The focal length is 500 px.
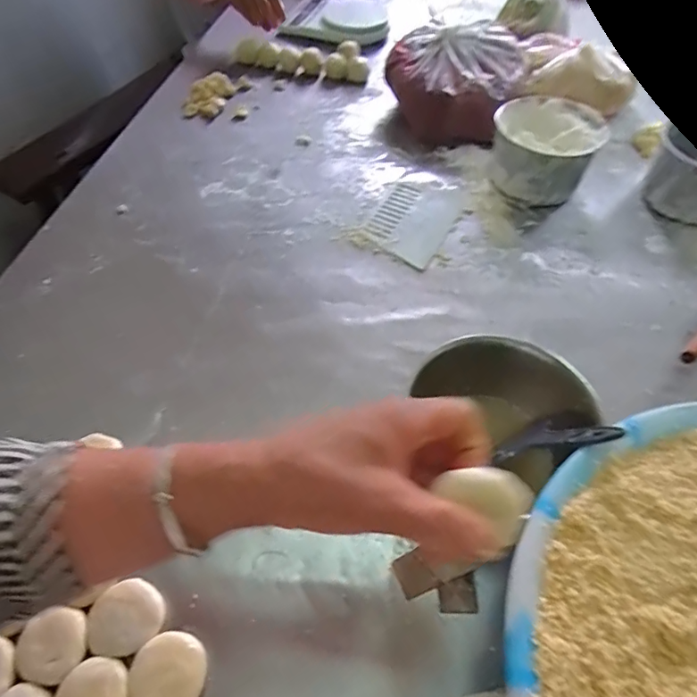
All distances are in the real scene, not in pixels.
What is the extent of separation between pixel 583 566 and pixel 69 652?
0.396 m

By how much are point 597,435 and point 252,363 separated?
36.4cm

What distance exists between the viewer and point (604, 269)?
26.54 inches

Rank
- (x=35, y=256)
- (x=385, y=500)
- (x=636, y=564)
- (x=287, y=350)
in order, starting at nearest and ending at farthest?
1. (x=385, y=500)
2. (x=636, y=564)
3. (x=287, y=350)
4. (x=35, y=256)

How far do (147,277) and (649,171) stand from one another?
28.75 inches

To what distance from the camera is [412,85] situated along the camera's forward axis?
2.619 feet

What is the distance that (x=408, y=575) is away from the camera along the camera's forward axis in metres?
0.449

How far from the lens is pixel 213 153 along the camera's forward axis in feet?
2.614

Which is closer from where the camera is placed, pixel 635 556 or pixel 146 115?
pixel 635 556

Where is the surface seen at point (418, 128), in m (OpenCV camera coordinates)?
(0.111, -0.352, 0.809)

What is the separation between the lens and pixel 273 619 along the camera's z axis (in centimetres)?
43.0

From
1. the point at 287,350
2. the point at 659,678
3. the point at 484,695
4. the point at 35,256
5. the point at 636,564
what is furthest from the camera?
the point at 35,256

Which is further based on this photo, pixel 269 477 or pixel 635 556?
pixel 635 556

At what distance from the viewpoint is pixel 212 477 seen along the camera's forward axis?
0.844ft

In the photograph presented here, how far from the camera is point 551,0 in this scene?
2.834 feet

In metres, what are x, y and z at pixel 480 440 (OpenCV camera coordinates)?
(0.075, 0.052, 0.285)

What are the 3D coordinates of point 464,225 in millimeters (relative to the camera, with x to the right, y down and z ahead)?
(162, -172, 707)

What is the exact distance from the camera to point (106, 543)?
29.1cm

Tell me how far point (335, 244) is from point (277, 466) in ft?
1.575

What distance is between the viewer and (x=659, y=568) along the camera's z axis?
33.2 cm

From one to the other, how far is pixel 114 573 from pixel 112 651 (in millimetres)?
154

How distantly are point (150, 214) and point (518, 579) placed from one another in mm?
645

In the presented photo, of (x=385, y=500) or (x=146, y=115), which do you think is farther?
(x=146, y=115)
